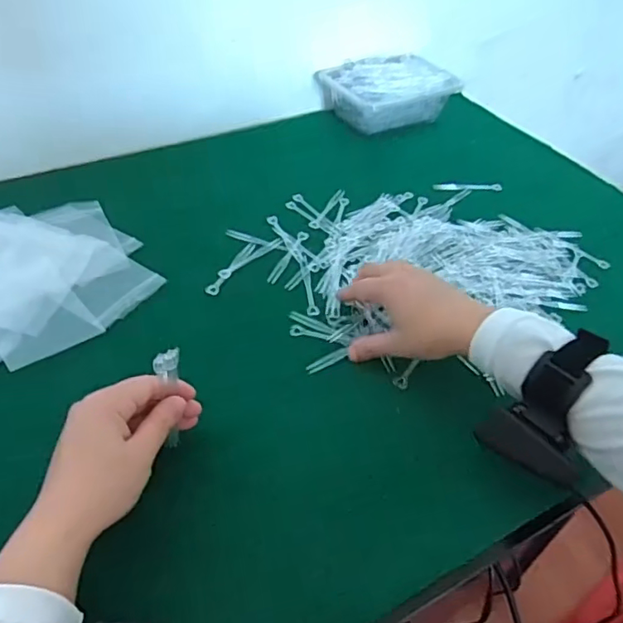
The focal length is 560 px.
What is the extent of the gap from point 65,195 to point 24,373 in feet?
0.844

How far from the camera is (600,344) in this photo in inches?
14.89

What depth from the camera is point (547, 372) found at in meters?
0.373

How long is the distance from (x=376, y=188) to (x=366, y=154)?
0.098 metres

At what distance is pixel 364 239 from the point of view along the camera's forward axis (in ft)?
1.967

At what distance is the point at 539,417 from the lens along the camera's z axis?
387 millimetres

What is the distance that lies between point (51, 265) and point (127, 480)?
0.915 feet

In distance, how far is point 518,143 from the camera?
77.8 cm

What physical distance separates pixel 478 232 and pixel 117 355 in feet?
1.299

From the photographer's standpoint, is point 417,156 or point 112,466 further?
point 417,156

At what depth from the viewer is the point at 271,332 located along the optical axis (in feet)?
1.695

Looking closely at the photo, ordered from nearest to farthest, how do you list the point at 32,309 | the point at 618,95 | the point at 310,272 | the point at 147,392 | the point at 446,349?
the point at 147,392 → the point at 446,349 → the point at 32,309 → the point at 310,272 → the point at 618,95

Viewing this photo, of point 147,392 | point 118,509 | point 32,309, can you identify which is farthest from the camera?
point 32,309

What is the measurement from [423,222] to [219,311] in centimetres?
24.7

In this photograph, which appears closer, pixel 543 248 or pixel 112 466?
pixel 112 466

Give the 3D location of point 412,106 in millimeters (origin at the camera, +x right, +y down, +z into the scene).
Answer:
(134, -271, 741)

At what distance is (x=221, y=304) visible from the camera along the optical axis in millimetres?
534

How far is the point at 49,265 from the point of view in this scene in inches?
21.30

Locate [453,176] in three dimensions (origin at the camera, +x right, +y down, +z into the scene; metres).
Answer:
(0.184, -0.175, 0.727)

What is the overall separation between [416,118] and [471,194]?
155mm

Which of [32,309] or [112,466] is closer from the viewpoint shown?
[112,466]

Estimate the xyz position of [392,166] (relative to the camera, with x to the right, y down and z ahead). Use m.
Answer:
(0.105, -0.189, 0.732)

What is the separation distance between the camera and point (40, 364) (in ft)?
1.533
